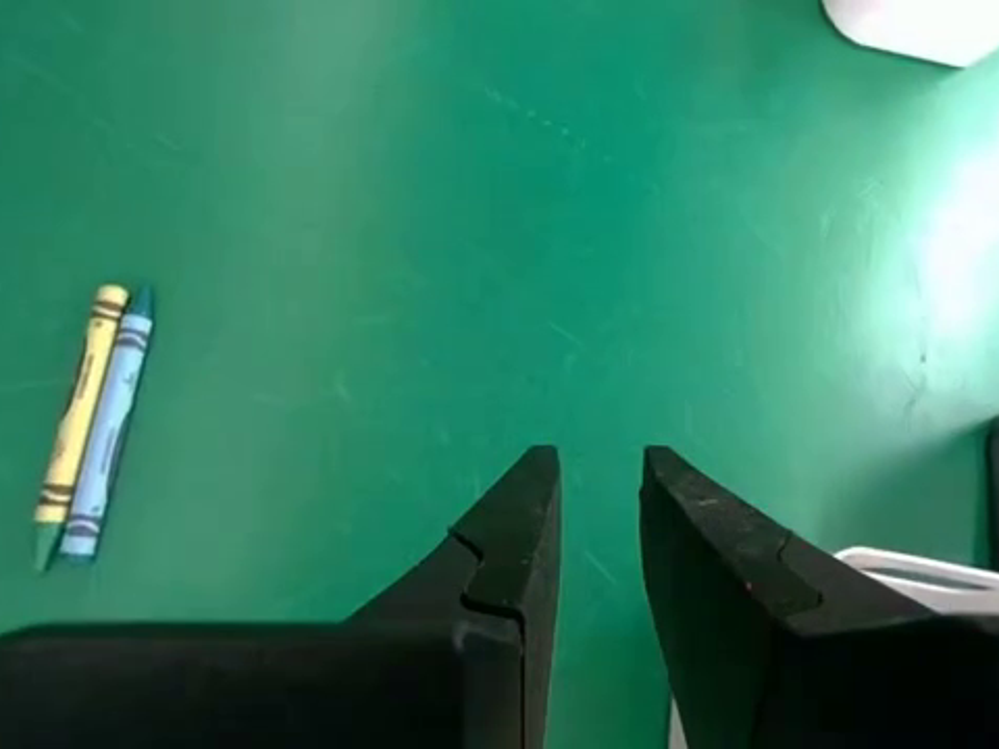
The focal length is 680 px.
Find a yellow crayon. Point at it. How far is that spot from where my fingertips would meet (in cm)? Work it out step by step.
Where the fingertips would meet: pixel (610, 484), depth ≈ 10.9 cm
Yellow crayon: pixel (109, 300), depth ≈ 22.1 cm
Ahead = object depth − fingertip depth = 22.1 − 10.9 = 11.2 cm
Right of the fingertips ≈ -15.4 cm
Down from the fingertips ≈ -4.1 cm
Total distance = √(ahead² + right² + down²) = √(11.2² + (-15.4)² + (-4.1)²) = 19.5 cm
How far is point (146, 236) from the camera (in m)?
0.234
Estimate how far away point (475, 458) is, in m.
0.252
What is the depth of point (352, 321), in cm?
25.0
